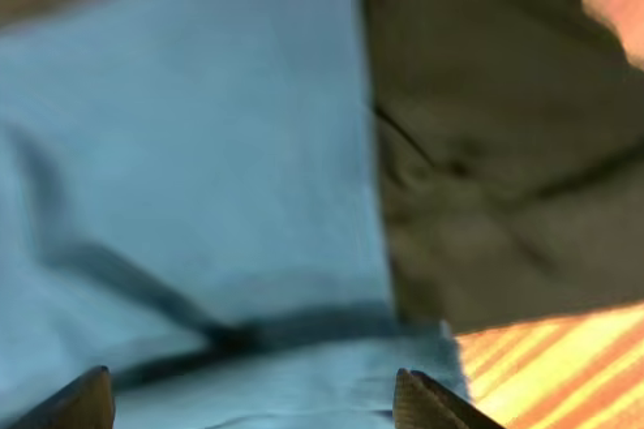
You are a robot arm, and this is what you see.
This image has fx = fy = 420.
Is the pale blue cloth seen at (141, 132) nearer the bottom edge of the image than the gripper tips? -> No.
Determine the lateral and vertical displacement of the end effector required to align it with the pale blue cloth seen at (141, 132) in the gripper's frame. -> Slide 6.1 cm to the left and 3.0 cm up.
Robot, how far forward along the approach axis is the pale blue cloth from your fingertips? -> That'd be 13.9 cm.
